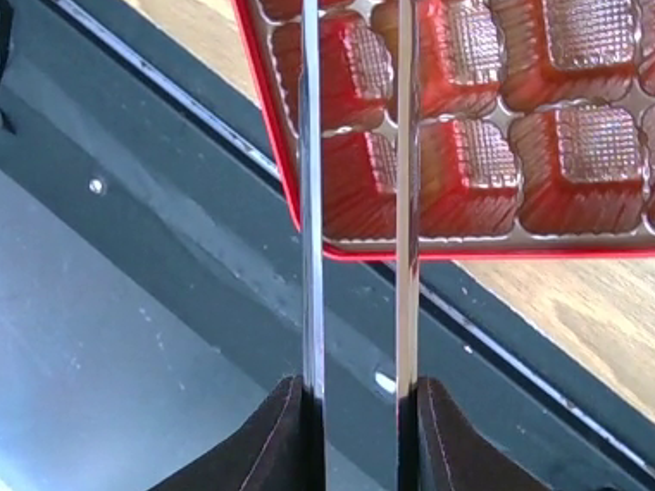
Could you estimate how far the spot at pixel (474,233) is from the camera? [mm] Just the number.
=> 246
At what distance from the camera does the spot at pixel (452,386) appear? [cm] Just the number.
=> 34.4
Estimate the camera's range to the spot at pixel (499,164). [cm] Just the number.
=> 27.7
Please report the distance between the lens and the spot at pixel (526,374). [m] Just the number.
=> 0.320
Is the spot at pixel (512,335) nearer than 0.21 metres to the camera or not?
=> No.
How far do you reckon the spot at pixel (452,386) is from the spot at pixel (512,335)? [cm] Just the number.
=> 4.8
